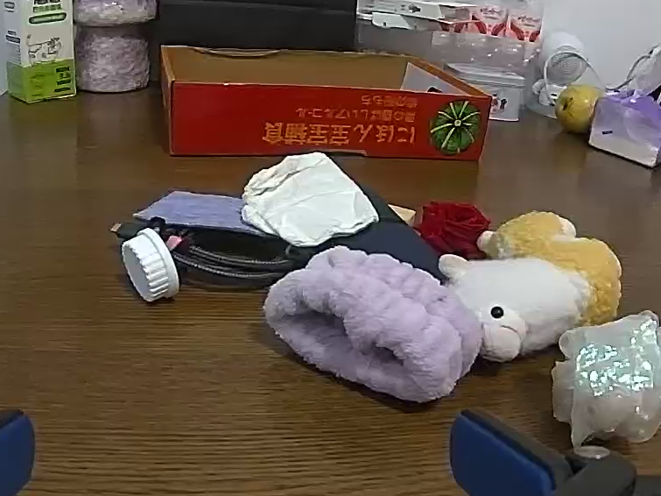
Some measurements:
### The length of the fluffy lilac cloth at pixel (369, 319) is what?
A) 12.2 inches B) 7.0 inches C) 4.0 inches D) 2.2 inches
C

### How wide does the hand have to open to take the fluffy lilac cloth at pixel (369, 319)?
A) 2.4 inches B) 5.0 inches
A

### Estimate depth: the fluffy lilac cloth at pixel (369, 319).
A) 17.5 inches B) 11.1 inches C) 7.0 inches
B

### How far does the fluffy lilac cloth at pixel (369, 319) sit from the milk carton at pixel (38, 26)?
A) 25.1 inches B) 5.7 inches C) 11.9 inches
A

